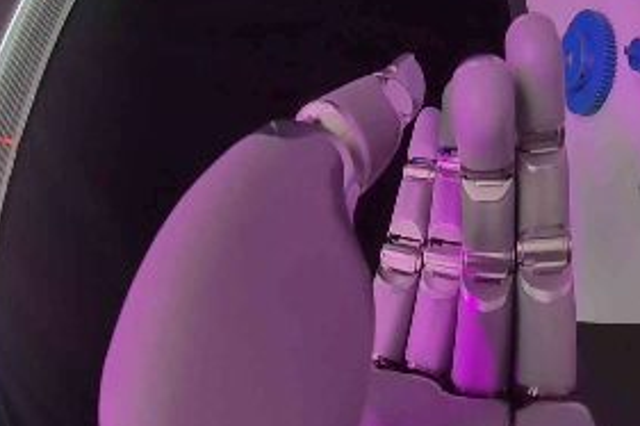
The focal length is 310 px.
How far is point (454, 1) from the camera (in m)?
0.67
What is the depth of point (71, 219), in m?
0.71
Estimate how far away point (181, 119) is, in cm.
71.2
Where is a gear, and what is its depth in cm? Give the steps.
Location: (586, 60)
Opposite edges: (589, 10), (589, 115)
Apparent size = 115 − 10 = 105 px
Actual size ≈ 5.8 cm
Distance = focal length × actual size / apparent size = 310 × 5.8 / 105 = 17.1 cm
